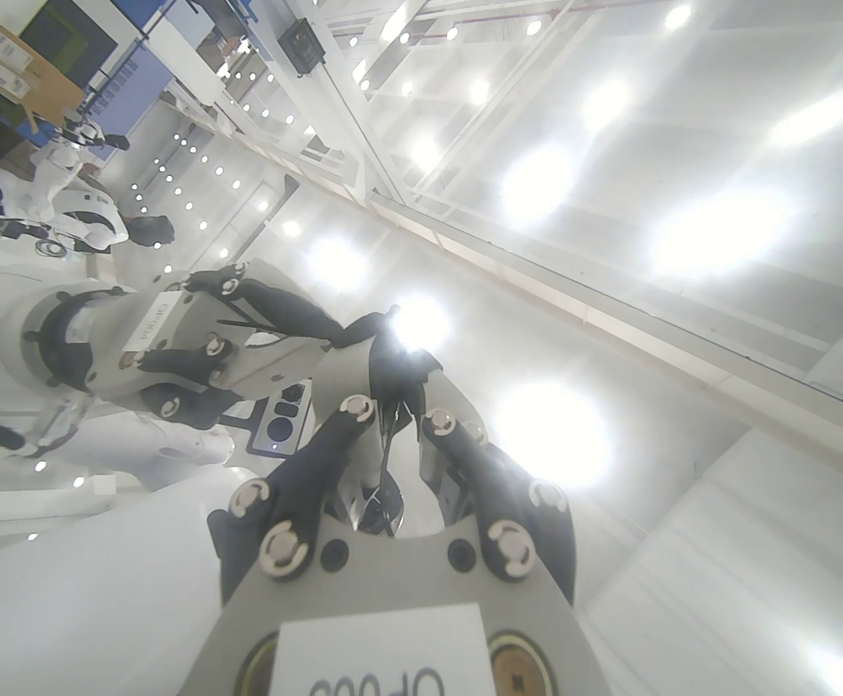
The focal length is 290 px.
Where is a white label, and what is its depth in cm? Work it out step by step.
Position in the image: (435, 651)
Edge pixels: (276, 649), (487, 649)
Apparent span = 487 - 276 = 211 px
Physical span ~ 3.6 cm
Depth = focal length * physical span / apparent span = 290 * 3.6 / 211 = 4.9 cm
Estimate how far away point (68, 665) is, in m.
0.249
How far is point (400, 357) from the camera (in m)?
0.116
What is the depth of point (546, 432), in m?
4.145
